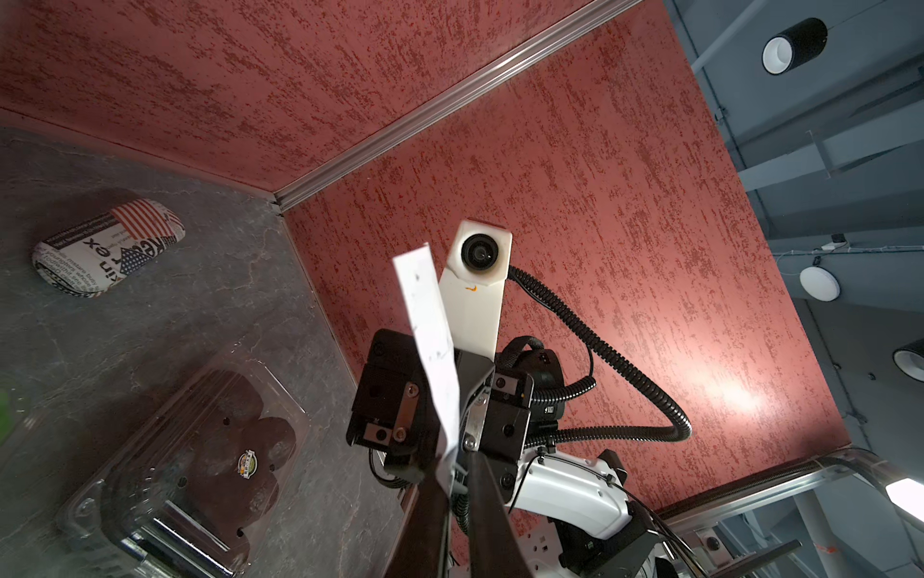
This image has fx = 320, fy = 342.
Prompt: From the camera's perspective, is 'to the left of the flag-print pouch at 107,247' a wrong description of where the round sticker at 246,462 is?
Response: Yes.

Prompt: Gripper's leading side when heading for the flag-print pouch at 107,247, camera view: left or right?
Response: Left.

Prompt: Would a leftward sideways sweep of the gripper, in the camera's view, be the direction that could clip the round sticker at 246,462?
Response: Yes.

